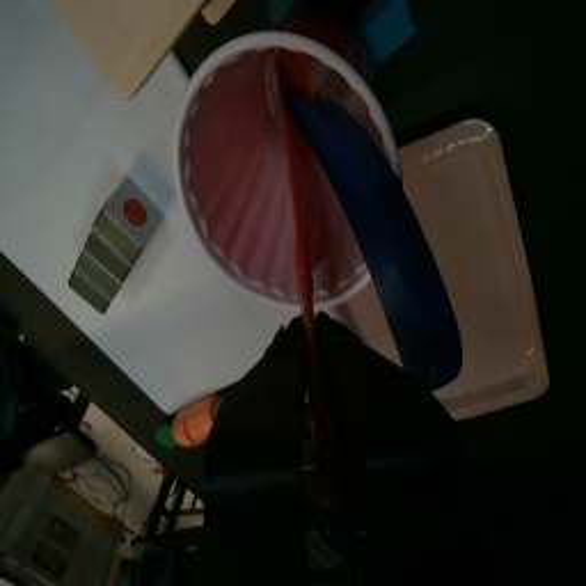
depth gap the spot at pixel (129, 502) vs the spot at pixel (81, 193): 175.7cm
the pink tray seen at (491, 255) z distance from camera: 28.1cm
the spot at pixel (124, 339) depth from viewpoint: 42.1cm
